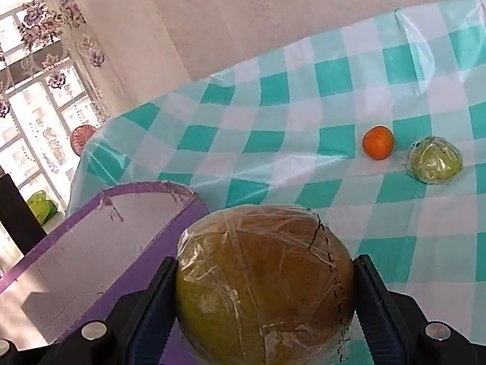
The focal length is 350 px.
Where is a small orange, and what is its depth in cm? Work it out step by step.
Location: (378, 141)
Edges: (366, 154), (391, 130)
Span in pixels = sqrt((391 - 366)**2 + (154 - 130)**2) = 35 px
Physical span ~ 4.6 cm
Distance = focal length * physical span / span in pixels = 350 * 4.6 / 35 = 46.0 cm
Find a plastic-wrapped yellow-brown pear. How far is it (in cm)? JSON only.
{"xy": [263, 287], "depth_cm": 9.2}
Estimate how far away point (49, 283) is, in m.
0.383
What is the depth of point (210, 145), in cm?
55.3
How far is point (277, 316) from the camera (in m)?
0.089
